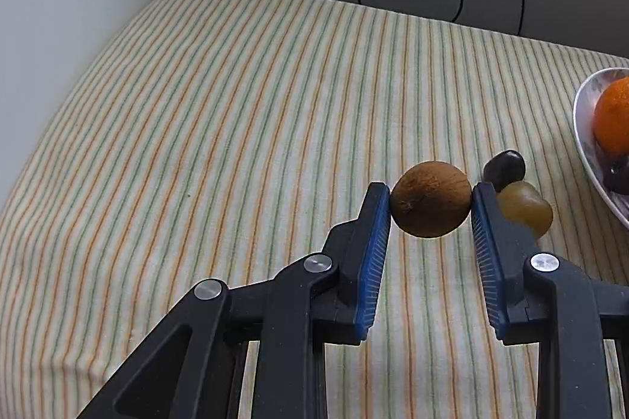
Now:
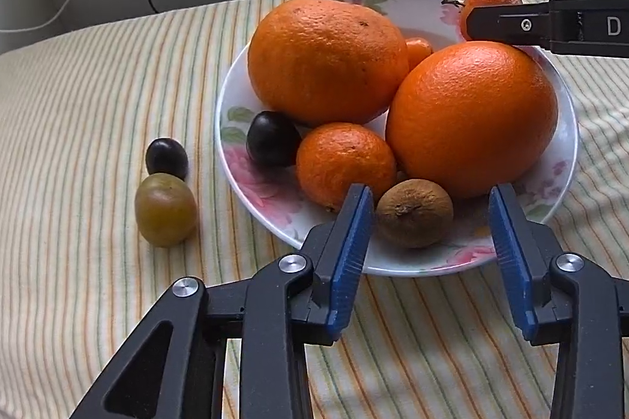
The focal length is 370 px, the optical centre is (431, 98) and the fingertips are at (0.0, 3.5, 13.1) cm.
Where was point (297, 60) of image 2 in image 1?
out of view
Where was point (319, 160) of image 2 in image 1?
out of view
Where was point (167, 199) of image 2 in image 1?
[542, 204]
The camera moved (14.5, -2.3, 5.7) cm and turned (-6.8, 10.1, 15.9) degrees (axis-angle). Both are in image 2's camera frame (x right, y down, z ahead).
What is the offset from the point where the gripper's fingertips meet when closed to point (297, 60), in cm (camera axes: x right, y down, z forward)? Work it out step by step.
Match in image 1: out of view, so can't triangulate
Depth by eye ≈ 13.3 cm
Right of the camera ≈ -5.1 cm
Down from the camera ≈ -1.4 cm
From the fingertips = (right, down, depth) - fingertips = (-5.1, -1.4, 13.3) - (0.0, 3.5, 13.1) = (-5.1, -4.9, 0.2) cm
Between the fingers? no
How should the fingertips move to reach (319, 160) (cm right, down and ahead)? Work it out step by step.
Match in image 1: out of view, so can't triangulate
Depth by eye ≈ 12.6 cm
Right of the camera ≈ -4.0 cm
Down from the camera ≈ 2.2 cm
From the fingertips = (right, down, depth) - fingertips = (-4.0, 2.2, 12.6) - (0.0, 3.5, 13.1) = (-4.0, -1.3, -0.5) cm
Between the fingers? maybe
